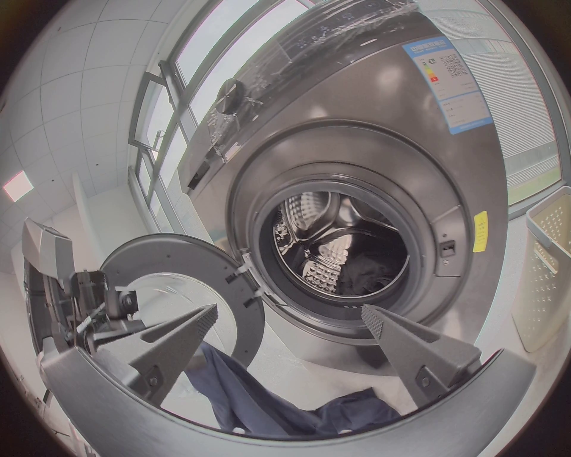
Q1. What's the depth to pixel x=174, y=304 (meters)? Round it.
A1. 0.24 meters

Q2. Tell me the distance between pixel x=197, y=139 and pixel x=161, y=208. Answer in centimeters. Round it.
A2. 303 centimeters

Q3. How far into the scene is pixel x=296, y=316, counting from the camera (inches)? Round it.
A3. 15 inches

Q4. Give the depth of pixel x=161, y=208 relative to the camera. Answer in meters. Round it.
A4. 2.40 meters

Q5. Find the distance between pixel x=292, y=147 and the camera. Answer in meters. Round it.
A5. 0.20 meters

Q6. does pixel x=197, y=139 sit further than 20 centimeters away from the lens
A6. Yes

